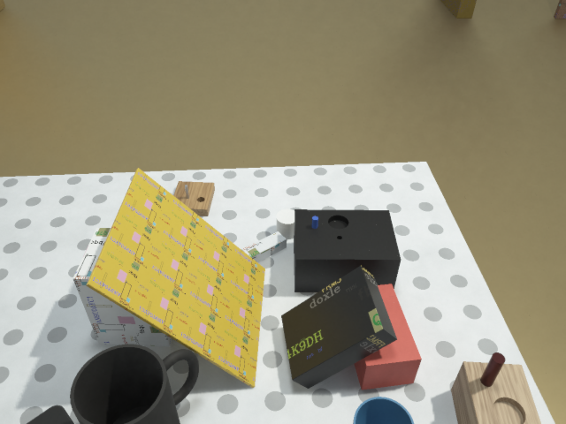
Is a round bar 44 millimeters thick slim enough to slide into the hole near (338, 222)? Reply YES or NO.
NO

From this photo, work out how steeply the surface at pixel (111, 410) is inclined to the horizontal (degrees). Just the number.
90

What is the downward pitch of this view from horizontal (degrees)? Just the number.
41

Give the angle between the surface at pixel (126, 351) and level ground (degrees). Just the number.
88

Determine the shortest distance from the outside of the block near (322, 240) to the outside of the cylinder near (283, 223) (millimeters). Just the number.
7

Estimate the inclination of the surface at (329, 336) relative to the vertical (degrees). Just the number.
50

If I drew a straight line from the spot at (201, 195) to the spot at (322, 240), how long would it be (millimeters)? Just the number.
227

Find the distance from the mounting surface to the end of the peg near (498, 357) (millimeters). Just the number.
40

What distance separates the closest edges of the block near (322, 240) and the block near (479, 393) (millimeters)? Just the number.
137

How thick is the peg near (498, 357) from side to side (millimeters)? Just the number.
12

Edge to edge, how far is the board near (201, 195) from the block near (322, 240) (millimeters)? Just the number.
135

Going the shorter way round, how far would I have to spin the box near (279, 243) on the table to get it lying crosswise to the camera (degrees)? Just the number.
36

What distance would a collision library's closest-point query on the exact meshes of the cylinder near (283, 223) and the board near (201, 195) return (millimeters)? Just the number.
105

